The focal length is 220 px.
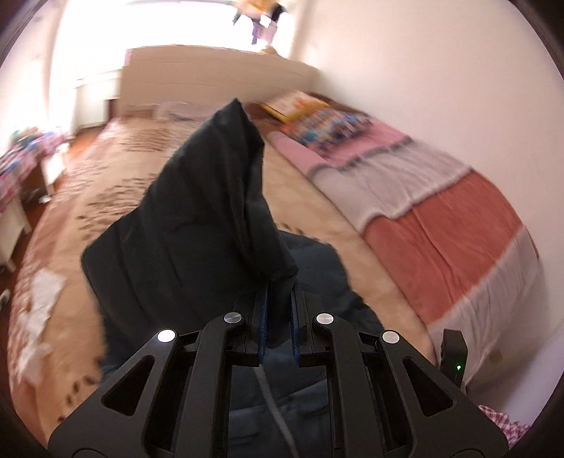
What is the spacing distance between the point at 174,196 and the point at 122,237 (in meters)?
0.048

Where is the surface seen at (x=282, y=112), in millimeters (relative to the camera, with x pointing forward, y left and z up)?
(1329, -26, 772)

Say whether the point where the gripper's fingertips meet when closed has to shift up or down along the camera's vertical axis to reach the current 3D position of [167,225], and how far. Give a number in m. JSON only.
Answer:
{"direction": "up", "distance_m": 0.035}

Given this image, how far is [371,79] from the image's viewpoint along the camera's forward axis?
3.725 feet

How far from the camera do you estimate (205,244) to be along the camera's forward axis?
0.397 ft

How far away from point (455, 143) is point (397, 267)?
0.781 m

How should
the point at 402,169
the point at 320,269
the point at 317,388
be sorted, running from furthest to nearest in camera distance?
1. the point at 402,169
2. the point at 320,269
3. the point at 317,388

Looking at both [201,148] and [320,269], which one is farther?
[320,269]

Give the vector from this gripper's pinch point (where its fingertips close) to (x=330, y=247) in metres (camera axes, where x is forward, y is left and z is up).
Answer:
(0.390, -0.129, -0.021)

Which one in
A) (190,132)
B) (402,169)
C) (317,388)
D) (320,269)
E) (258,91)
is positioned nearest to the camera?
(317,388)

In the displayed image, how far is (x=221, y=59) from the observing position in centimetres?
132.0

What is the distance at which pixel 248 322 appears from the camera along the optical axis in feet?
0.263

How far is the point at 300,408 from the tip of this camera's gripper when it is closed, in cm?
25.5

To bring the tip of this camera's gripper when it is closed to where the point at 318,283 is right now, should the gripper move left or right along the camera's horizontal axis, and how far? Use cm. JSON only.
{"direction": "right", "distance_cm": 8.1}

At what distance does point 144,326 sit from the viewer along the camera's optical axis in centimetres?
10.9

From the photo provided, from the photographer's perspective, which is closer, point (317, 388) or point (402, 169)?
point (317, 388)

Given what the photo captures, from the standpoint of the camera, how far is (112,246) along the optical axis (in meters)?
0.111

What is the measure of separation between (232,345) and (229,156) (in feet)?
0.307

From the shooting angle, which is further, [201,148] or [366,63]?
[366,63]

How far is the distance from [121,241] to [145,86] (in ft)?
5.873

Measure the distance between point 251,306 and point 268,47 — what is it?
2501 millimetres

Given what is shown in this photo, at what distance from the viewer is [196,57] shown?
1.228 metres

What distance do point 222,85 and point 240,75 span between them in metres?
0.179

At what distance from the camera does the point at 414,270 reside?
0.497m

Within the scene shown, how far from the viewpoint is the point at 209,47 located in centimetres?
121.8

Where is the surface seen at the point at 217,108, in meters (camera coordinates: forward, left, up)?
(1.406, 0.460, 0.881)

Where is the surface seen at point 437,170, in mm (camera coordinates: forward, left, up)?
(718, -683, 234)
